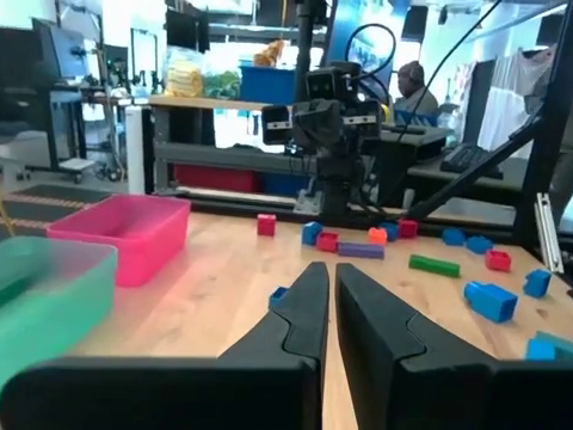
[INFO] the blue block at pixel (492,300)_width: 1.6 inches.
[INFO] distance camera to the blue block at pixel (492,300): 18.3 inches.
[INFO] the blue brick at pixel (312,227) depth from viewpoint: 25.5 inches.
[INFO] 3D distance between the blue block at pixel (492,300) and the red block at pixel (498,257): 7.0 inches.
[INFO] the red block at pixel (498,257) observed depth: 24.2 inches.
